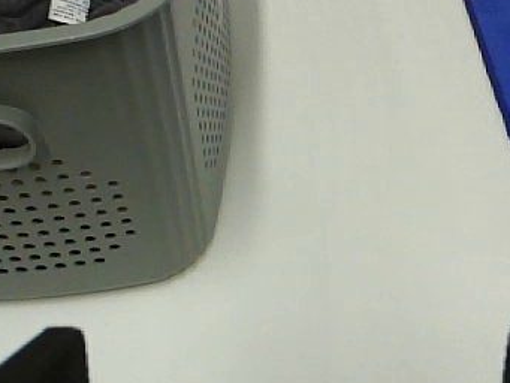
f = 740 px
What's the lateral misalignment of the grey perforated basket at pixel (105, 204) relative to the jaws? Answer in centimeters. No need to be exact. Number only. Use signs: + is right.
-9

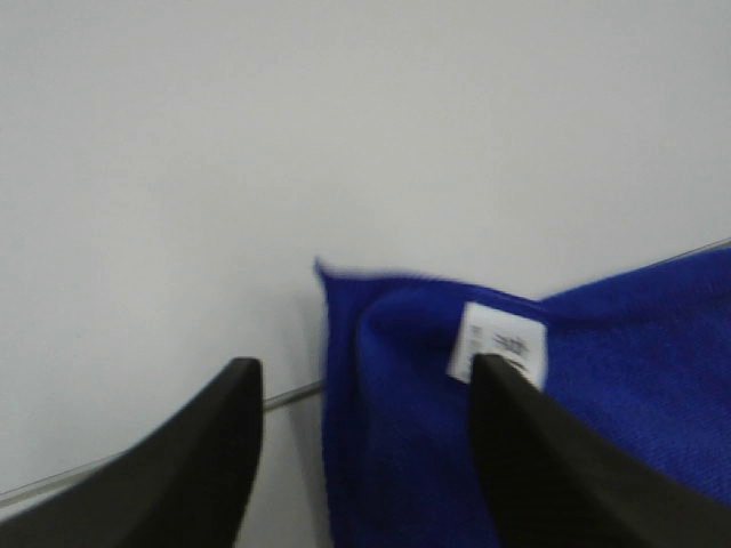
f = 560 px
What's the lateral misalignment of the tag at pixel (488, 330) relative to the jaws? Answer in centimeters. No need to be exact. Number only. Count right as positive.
4

